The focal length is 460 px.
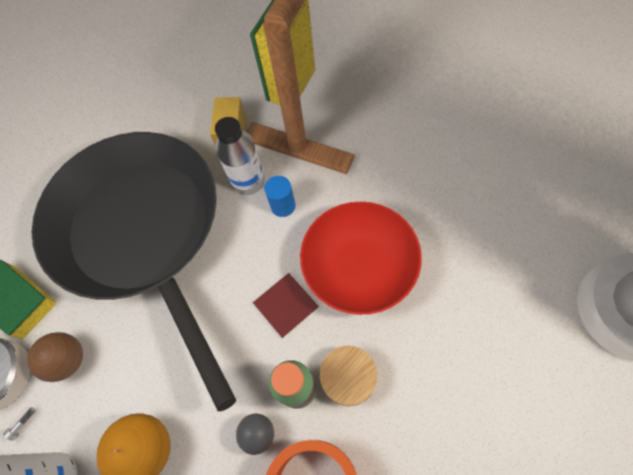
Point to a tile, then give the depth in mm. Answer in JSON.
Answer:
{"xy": [285, 305], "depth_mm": 568}

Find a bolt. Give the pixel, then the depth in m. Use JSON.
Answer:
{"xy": [14, 430], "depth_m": 0.524}

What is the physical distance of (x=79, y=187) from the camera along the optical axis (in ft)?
2.11

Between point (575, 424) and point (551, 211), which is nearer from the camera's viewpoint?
point (575, 424)

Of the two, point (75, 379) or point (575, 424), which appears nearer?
point (575, 424)

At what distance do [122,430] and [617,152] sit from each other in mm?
697

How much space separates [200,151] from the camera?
0.67m

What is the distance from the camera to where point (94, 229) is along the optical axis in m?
0.63

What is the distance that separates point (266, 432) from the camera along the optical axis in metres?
0.48

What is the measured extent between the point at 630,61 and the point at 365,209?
473 mm

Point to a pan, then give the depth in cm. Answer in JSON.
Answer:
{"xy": [132, 230], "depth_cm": 62.4}

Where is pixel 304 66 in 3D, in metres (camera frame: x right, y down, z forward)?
(-0.015, -0.210, 0.567)

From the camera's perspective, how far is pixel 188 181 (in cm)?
64.8

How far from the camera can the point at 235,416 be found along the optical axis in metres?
0.52

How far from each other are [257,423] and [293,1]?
0.43 m

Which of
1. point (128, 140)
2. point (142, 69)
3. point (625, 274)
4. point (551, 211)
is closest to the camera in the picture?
point (625, 274)

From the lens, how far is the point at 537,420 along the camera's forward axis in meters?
0.50

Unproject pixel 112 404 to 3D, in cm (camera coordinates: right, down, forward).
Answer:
(-23.8, 19.5, 53.9)

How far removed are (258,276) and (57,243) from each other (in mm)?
269

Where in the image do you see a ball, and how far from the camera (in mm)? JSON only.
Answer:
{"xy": [54, 356], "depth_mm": 512}

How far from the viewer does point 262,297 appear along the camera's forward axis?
0.57m
